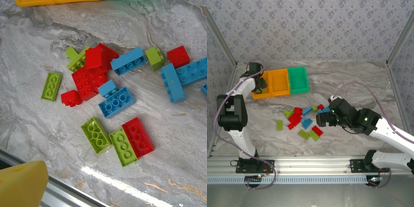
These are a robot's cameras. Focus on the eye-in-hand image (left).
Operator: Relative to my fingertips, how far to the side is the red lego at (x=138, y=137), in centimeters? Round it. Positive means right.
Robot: +2
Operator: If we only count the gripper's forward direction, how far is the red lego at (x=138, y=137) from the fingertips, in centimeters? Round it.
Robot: 17
